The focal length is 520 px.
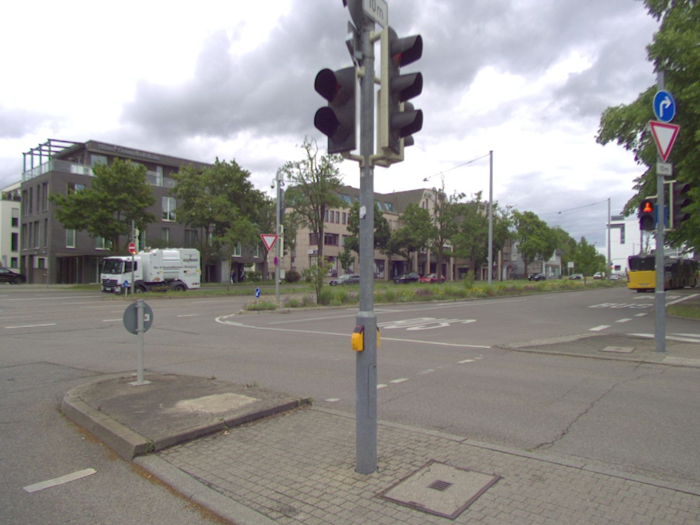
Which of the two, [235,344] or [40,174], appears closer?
[235,344]

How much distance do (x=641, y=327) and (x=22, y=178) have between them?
70.3m

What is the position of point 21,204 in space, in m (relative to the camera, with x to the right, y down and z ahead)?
(-39.25, -6.67, 60.94)

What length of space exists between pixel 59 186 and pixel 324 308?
2972 cm

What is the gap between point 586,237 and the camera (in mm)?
60840

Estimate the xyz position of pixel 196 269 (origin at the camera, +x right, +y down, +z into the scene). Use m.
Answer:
(-10.74, 0.49, 35.83)

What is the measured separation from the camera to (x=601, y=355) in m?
8.62

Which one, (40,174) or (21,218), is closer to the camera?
(40,174)

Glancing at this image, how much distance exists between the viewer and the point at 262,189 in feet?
160

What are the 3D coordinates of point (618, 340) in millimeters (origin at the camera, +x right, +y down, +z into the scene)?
(5130, 1454, 9916)

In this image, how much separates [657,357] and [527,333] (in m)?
2.98

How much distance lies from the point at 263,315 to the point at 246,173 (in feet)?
112

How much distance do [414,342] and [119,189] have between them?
119ft

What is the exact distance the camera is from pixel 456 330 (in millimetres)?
12135

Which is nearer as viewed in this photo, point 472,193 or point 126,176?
point 126,176

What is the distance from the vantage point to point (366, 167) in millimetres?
3855

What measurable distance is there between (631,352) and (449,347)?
10.0ft

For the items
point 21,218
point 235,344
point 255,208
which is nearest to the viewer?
point 235,344

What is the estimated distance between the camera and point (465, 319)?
15095mm

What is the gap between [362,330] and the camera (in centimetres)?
1256

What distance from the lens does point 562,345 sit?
9.68 meters

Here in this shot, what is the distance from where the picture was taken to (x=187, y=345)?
397 inches

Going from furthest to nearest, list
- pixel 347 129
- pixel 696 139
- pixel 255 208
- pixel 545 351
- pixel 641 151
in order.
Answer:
pixel 255 208 > pixel 641 151 > pixel 696 139 > pixel 545 351 > pixel 347 129
